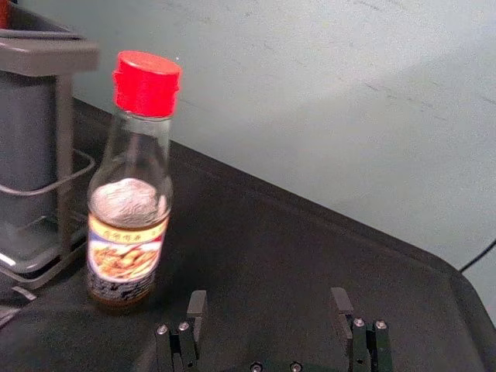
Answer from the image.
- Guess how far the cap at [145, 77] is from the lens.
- 13.3 cm
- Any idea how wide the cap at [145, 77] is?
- 2.9 cm
